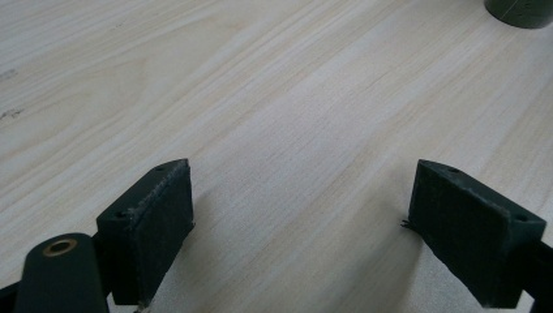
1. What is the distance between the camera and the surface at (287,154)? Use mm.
about 116 millimeters
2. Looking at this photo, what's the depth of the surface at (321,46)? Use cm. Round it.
about 15 centimeters
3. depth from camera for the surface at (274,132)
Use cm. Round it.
about 12 centimeters
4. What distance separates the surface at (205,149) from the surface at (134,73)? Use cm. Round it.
about 6 centimeters
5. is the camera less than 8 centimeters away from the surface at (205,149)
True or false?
false
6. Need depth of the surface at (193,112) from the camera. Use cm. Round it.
about 13 centimeters
